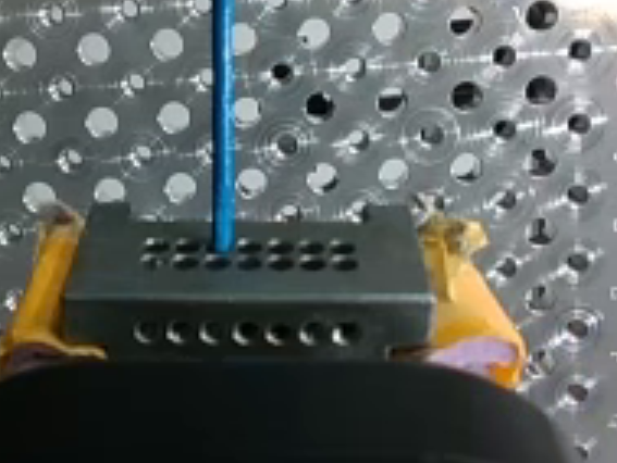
Give me the depth of pixel (128, 187). (in cm) Return JSON. -> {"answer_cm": 27.7}
From the camera, how far is pixel (393, 34), in cm? Return JSON. -> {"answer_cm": 26.9}
Depth estimate for pixel (17, 210), please. (in cm) Return JSON. -> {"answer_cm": 27.6}
